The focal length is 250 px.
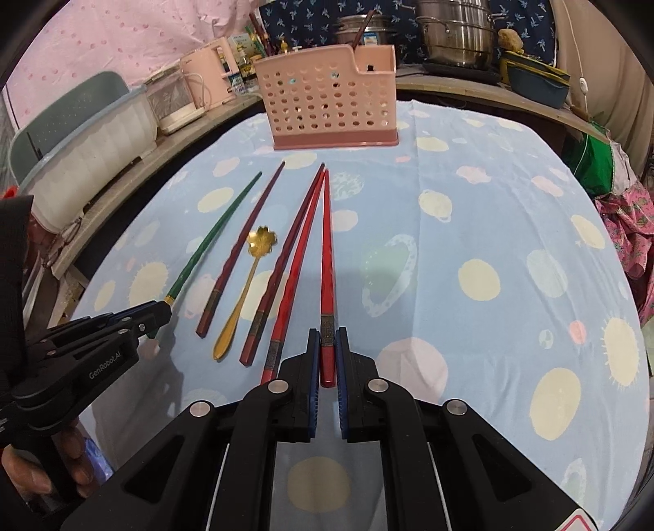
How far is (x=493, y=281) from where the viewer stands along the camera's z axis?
0.155m

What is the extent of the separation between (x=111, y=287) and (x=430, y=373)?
13.79 inches

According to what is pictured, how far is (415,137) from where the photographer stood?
0.312 m

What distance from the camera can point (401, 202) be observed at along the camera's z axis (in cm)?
22.2

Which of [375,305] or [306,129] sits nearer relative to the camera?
[375,305]

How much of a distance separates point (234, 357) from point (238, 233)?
12.8cm

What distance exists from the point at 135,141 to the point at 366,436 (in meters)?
0.677

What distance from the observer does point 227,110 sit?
0.514 m

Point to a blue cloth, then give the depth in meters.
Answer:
(469, 228), 0.189 meters

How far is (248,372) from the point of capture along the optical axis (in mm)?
149

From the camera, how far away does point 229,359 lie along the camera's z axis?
15.6 centimetres

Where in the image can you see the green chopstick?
[213,237]

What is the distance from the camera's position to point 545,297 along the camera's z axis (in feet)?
0.448

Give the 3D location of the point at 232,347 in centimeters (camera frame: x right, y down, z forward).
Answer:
(-6.6, 5.0, 16.2)

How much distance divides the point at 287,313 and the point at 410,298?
0.272 feet

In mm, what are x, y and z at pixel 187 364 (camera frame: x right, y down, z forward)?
(-105, 66, 158)

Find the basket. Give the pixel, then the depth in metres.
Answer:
(331, 102), 0.271 metres

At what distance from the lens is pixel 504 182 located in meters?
0.222

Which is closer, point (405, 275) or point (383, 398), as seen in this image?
point (383, 398)

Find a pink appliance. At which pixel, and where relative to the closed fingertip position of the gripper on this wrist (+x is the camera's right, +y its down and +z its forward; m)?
[208, 77], offset (-0.390, -0.675, 0.435)

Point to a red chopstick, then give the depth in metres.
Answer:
[327, 244], 0.197 metres

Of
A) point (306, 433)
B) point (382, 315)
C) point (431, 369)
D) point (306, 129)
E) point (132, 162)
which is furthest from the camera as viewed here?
point (132, 162)
